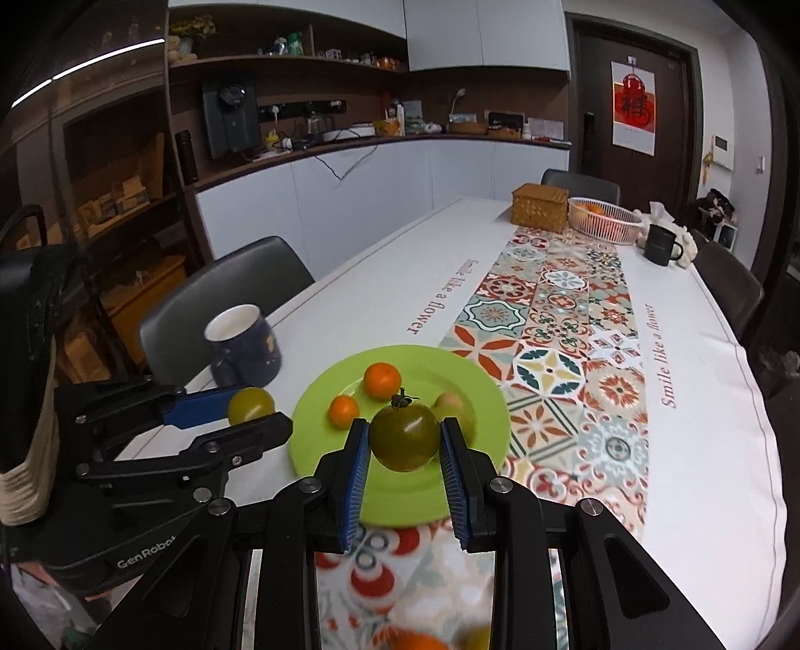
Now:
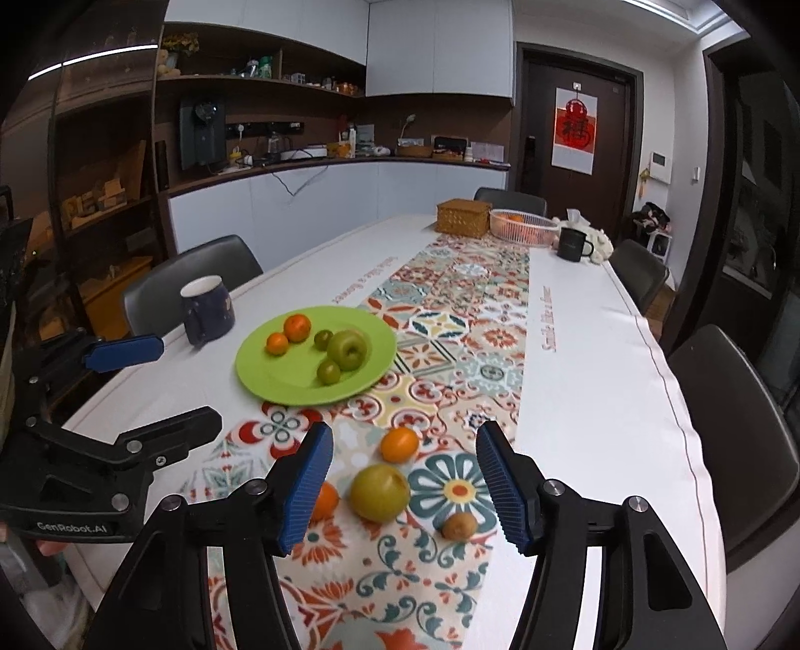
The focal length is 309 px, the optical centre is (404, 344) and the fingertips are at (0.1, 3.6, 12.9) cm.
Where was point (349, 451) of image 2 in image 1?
[456, 582]
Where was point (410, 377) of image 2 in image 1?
[527, 463]
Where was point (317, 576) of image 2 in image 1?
out of view
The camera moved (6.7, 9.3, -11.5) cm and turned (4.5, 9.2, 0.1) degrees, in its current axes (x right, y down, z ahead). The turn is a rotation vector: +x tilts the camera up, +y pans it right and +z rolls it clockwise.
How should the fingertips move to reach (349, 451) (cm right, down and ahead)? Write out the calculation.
Same point in image 1: (456, 582)
Lens distortion: too large to triangulate
Depth ≈ 28.8 cm
Right of the camera ≈ -5.4 cm
Down from the camera ≈ 10.5 cm
From the fingertips = (right, down, depth) - fingertips = (-5.4, 10.5, 28.8) - (0.1, 3.6, 12.9) = (-5.5, 6.9, 15.9) cm
Between the fingers? no
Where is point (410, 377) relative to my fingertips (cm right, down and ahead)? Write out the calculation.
Same point in image 1: (527, 463)
Lens distortion: too large to triangulate
Depth ≈ 38.5 cm
Right of the camera = (x - centre x) * depth / focal length = (410 - 404) * 38.5 / 309 = 0.7 cm
Down from the camera = (y - centre y) * depth / focal length = (377 - 344) * 38.5 / 309 = 4.1 cm
From the fingertips = (right, down, depth) - fingertips = (0.7, 4.1, 38.5) - (0.1, 3.6, 12.9) = (0.6, 0.5, 25.6) cm
Between the fingers? no
